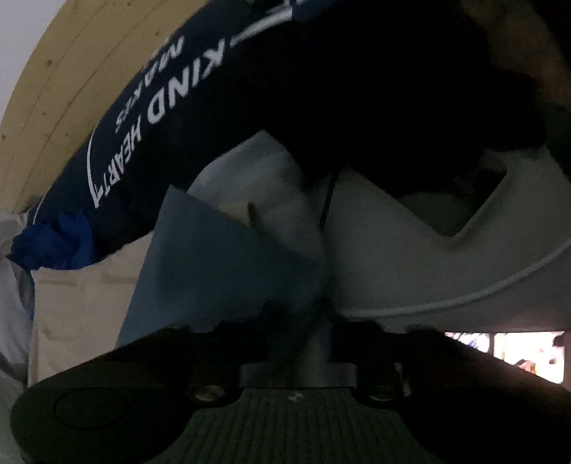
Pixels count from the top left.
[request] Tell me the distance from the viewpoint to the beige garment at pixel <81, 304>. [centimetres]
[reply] 19 cm.
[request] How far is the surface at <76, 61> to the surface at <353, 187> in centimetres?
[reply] 62 cm.
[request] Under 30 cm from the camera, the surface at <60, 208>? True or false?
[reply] False.
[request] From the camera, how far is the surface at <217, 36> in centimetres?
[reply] 19 cm.
